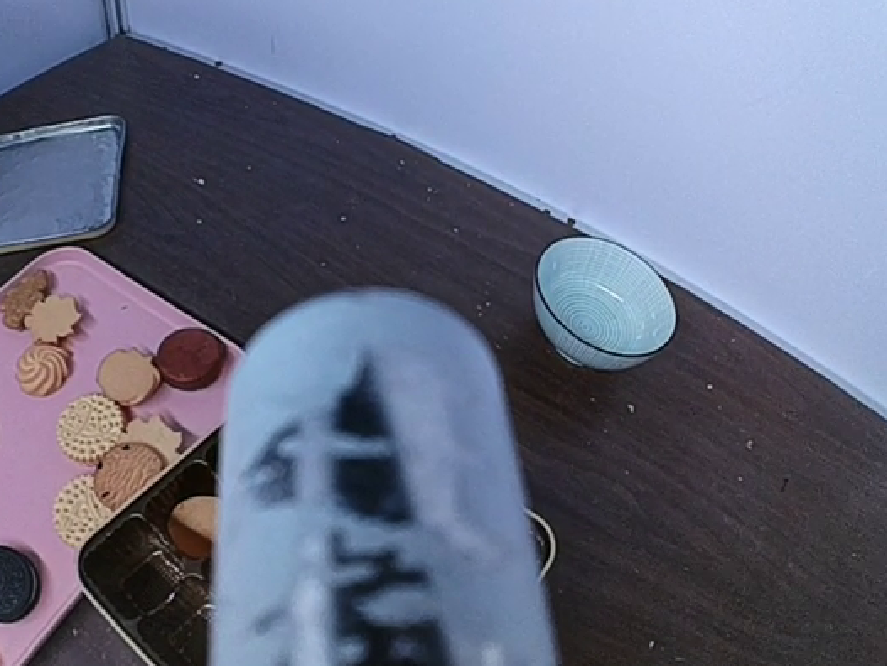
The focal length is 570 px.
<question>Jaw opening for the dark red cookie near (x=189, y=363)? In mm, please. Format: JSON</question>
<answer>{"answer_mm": 46}</answer>
